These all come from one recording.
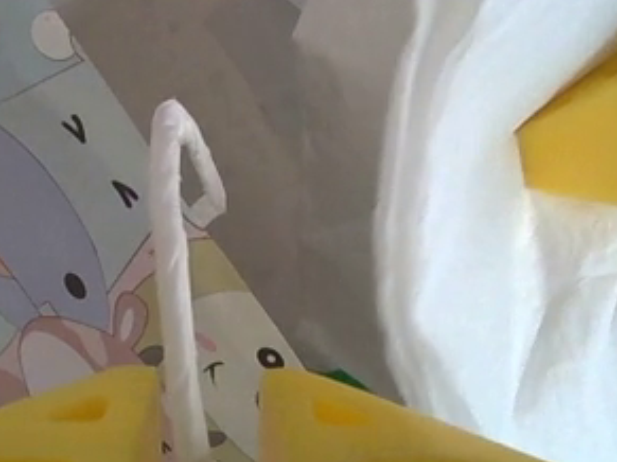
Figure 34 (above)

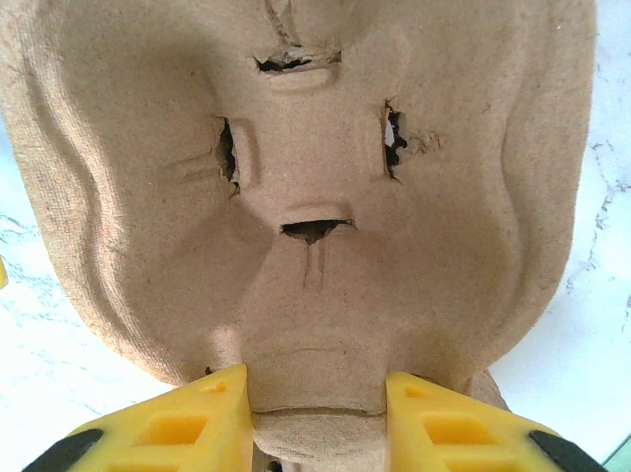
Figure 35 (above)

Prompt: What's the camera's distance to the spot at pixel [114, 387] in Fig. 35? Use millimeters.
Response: 207 mm

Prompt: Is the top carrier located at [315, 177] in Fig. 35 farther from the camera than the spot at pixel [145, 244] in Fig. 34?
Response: no

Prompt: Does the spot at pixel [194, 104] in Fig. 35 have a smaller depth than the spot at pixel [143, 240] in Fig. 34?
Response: yes

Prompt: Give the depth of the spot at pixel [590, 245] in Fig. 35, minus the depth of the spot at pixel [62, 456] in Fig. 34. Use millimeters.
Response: 92 mm

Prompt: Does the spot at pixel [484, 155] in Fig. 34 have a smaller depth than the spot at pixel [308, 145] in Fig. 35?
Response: no

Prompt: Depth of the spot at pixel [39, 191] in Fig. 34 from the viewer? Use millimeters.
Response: 164 mm

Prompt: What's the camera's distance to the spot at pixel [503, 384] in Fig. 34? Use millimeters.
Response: 171 mm

